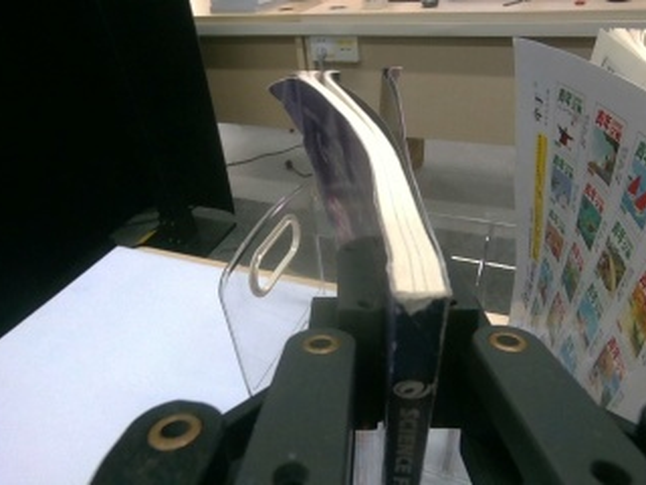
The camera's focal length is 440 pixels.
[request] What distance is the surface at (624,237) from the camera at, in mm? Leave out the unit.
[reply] 172
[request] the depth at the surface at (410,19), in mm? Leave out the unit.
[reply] 1325
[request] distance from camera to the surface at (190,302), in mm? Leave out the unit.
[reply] 491
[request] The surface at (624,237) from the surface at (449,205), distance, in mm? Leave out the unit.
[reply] 1670
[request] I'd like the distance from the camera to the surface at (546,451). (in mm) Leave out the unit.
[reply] 48
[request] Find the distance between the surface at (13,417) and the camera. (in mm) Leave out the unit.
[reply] 392
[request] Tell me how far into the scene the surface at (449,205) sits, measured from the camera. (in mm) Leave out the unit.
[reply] 1787
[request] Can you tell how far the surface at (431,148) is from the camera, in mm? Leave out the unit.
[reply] 2217
